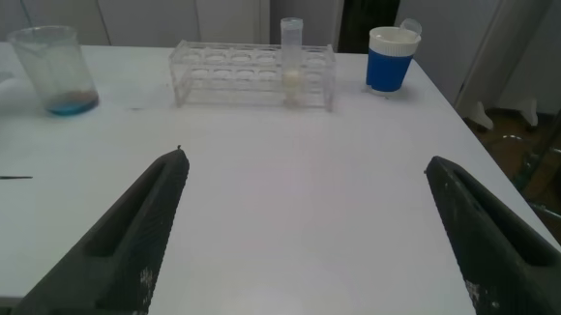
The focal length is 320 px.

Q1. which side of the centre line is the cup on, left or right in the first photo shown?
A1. left

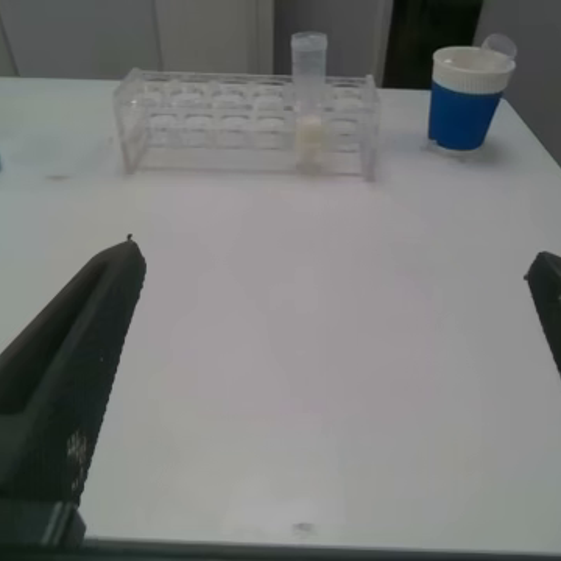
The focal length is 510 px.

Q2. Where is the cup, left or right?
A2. right

